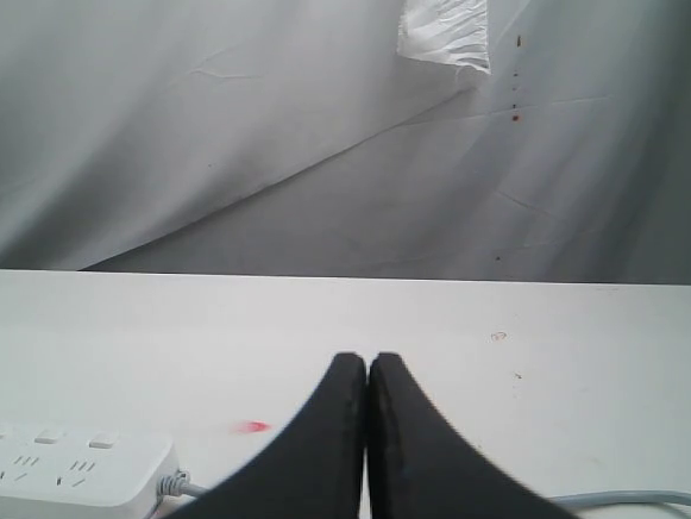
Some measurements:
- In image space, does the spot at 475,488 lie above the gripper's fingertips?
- No.
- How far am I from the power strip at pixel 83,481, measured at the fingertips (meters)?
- Looks like 0.335 meters.
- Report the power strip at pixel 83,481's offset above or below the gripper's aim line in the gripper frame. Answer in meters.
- Go 0.194 meters down.
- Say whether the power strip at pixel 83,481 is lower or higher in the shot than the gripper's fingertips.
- The power strip at pixel 83,481 is lower in the shot.
